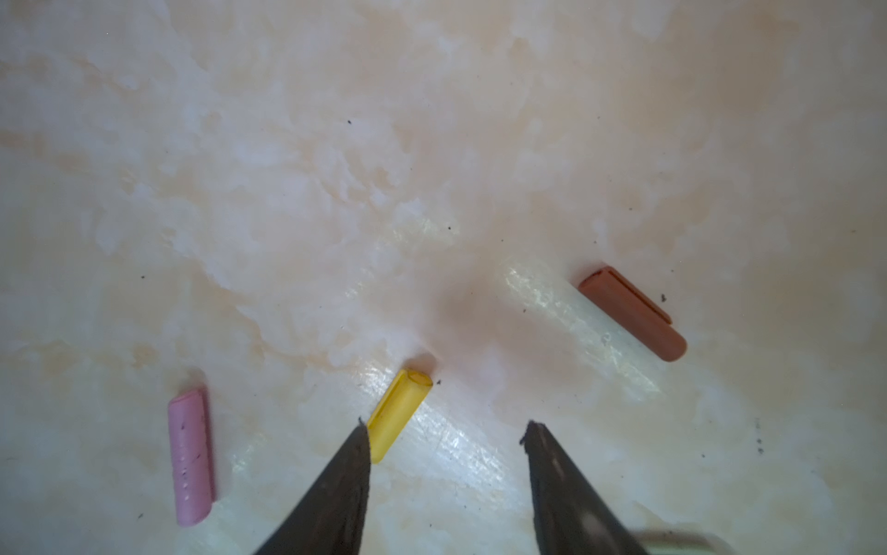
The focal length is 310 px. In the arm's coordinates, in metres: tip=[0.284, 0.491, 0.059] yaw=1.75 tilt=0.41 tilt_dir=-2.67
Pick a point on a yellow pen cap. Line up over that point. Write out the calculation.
Yellow pen cap: at (398, 413)
Going straight down, the gripper lands at: (455, 381)
Error right in the picture ≈ -0.023 m
Error up in the picture ≈ -0.010 m
Picture right, in the arm's axes = (cos(yaw), sin(yaw)) = (cos(1.75), sin(1.75)) = (-0.178, 0.984)
Picture up, in the arm's axes = (-sin(yaw), cos(yaw)) = (-0.984, -0.178)
Move = error right · picture right + error up · picture up = -0.023 · (-0.178, 0.984) + (-0.010) · (-0.984, -0.178) = (0.014, -0.021) m
New position = tip + move = (0.284, 0.491) + (0.014, -0.021) = (0.298, 0.470) m
Distance to move = √(0.014² + (-0.021)²) = 0.025 m
Already lined up (within 0.02 m)? 0.025 ≥ 0.02, so no
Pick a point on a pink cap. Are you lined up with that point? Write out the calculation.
Pink cap: at (189, 457)
Going straight down, the gripper lands at: (455, 381)
Error right in the picture ≈ -0.121 m
Error up in the picture ≈ -0.035 m
Picture right, in the arm's axes = (cos(yaw), sin(yaw)) = (cos(1.75), sin(1.75)) = (-0.178, 0.984)
Picture up, in the arm's axes = (-sin(yaw), cos(yaw)) = (-0.984, -0.178)
Move = error right · picture right + error up · picture up = -0.121 · (-0.178, 0.984) + (-0.035) · (-0.984, -0.178) = (0.056, -0.113) m
New position = tip + move = (0.284, 0.491) + (0.056, -0.113) = (0.340, 0.378) m
Distance to move = √(0.056² + (-0.113)²) = 0.126 m
Lined up (within 0.02 m)? 0.126 ≥ 0.02, so no
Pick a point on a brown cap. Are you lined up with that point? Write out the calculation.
Brown cap: at (634, 312)
Going straight down, the gripper lands at: (455, 381)
Error right in the picture ≈ 0.067 m
Error up in the picture ≈ 0.032 m
Picture right, in the arm's axes = (cos(yaw), sin(yaw)) = (cos(1.75), sin(1.75)) = (-0.178, 0.984)
Picture up, in the arm's axes = (-sin(yaw), cos(yaw)) = (-0.984, -0.178)
Move = error right · picture right + error up · picture up = 0.067 · (-0.178, 0.984) + 0.032 · (-0.984, -0.178) = (-0.043, 0.060) m
New position = tip + move = (0.284, 0.491) + (-0.043, 0.060) = (0.241, 0.551) m
Distance to move = √((-0.043)² + 0.060²) = 0.074 m
Lined up (within 0.02 m)? 0.074 ≥ 0.02, so no
